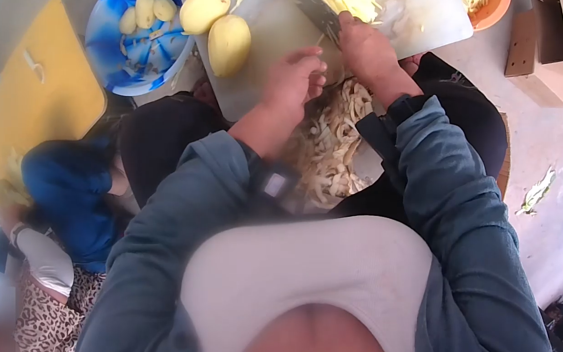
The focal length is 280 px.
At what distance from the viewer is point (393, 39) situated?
0.45m

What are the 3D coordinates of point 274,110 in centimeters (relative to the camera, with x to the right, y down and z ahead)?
(-0.9, -7.6, 31.9)

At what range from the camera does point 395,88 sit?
32.1cm

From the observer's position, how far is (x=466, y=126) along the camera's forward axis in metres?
0.35

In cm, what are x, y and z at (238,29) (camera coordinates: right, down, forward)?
(-7.2, -24.0, 41.3)

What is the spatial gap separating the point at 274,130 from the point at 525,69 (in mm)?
862

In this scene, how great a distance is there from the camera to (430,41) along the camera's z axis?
44.8cm

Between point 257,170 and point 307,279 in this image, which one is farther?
point 257,170

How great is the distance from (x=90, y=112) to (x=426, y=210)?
639 mm

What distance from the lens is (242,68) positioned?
464mm

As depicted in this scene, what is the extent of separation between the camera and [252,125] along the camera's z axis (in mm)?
320

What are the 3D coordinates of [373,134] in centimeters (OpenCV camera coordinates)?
(12.3, -5.3, 35.7)

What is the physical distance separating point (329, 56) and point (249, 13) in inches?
6.68

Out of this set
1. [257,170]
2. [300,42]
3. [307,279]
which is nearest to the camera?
[307,279]

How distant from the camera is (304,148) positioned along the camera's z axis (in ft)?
2.32

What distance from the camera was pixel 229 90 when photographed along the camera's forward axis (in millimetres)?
482

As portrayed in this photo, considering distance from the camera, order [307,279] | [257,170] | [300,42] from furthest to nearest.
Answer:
1. [300,42]
2. [257,170]
3. [307,279]

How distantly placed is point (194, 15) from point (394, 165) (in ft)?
1.32

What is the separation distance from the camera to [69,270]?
383mm

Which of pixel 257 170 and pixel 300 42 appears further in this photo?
pixel 300 42

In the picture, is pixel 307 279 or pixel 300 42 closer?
pixel 307 279

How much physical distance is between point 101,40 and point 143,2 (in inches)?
6.55

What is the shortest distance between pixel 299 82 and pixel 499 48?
890mm
